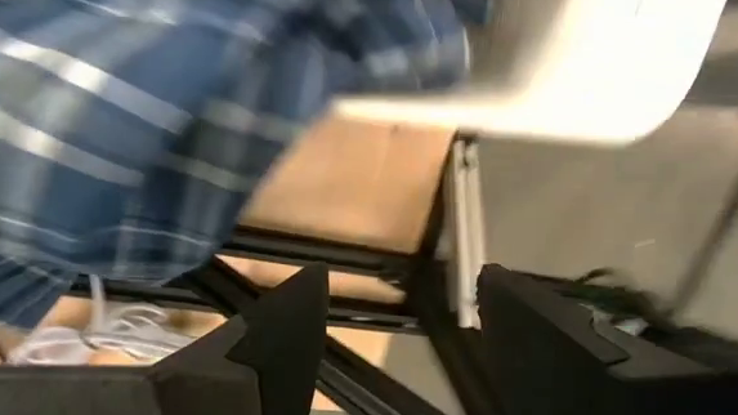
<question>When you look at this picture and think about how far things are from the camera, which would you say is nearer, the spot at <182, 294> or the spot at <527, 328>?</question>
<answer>the spot at <527, 328></answer>
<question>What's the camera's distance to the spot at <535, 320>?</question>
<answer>7.5 cm</answer>
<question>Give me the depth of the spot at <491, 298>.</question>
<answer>9.2 cm</answer>
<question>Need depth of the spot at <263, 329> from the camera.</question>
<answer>6.9 cm</answer>
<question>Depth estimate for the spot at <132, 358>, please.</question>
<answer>34.8 cm</answer>
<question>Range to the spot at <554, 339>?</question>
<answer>6.9 cm</answer>
